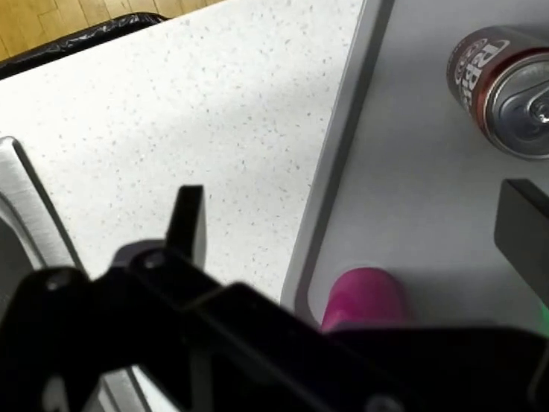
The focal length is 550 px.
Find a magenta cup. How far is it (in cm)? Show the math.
Pixel: (366, 298)
Opposite edges: (328, 300), (404, 294)
Apparent size = sqrt((404 - 328)**2 + (300 - 294)**2) = 76 px
Real size ~ 5.6 cm
Depth = focal length * real size / apparent size = 550 * 5.6 / 76 = 40.5 cm
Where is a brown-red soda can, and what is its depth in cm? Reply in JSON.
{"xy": [527, 93], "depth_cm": 25.9}
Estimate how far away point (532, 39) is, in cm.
28.6
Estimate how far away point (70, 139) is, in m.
0.424
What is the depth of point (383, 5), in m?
0.344
